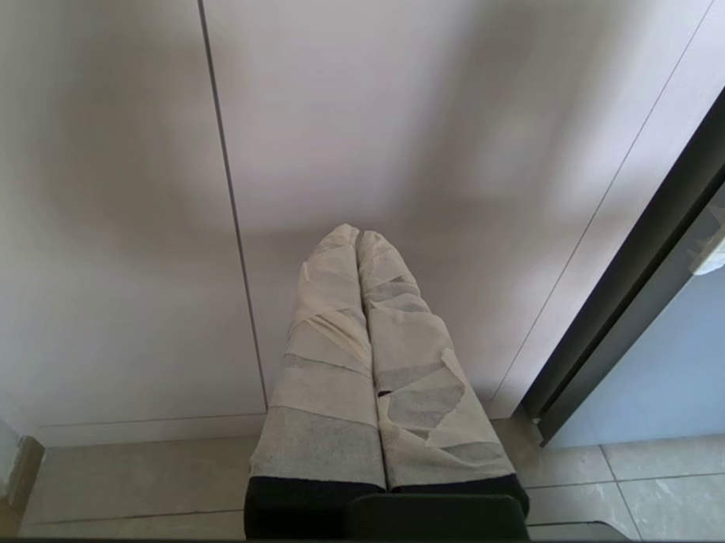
* **Distance (the surface at (x=177, y=130), the cabinet doors @ (x=122, y=183)):** 9.4 cm.
* **sensor-to-cabinet doors @ (x=122, y=183) distance:** 53.0 cm.
* **greater camera distance (the surface at (x=7, y=76), the surface at (x=207, y=476)):** The surface at (x=207, y=476).
* **the surface at (x=104, y=382) z-depth:** 82.8 cm.
* **the surface at (x=648, y=262) range from camera:** 73.9 cm.
* **the surface at (x=177, y=130) distance from viewpoint:** 49.5 cm.
